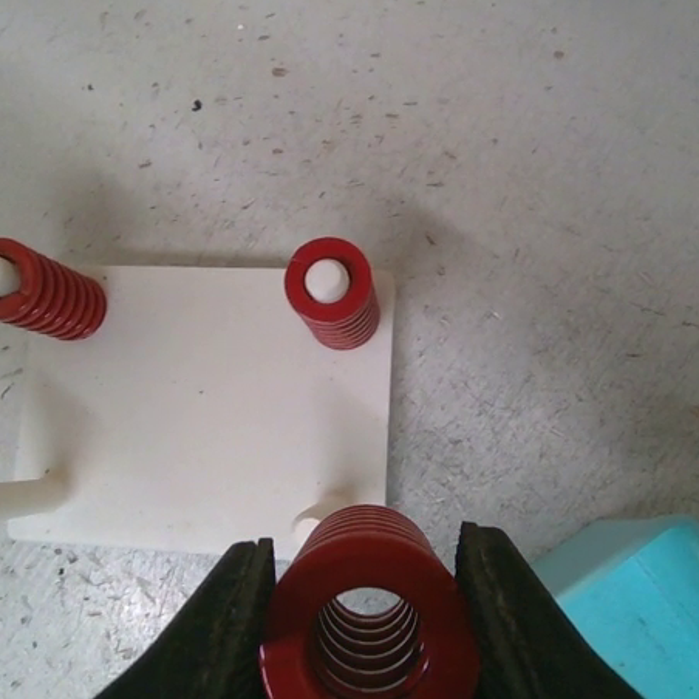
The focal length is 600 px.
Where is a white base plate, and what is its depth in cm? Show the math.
Position in the image: (198, 421)
Endpoints: (25, 400), (388, 417)
Span in the image = sqrt((388 - 25)^2 + (417 - 400)^2) = 363 px
Physical span: about 15.6 cm
Distance from the camera = focal length * physical span / span in the image = 600 * 15.6 / 363 = 25.8 cm
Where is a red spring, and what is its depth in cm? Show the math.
Position in the image: (398, 668)
Endpoints: (268, 617), (467, 617)
Span in the image = 467 - 268 = 199 px
Physical span: about 2.8 cm
Distance from the camera = focal length * physical span / span in the image = 600 * 2.8 / 199 = 8.4 cm
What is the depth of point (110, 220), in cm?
28.0
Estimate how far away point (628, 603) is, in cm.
23.3
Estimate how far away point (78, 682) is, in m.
0.253
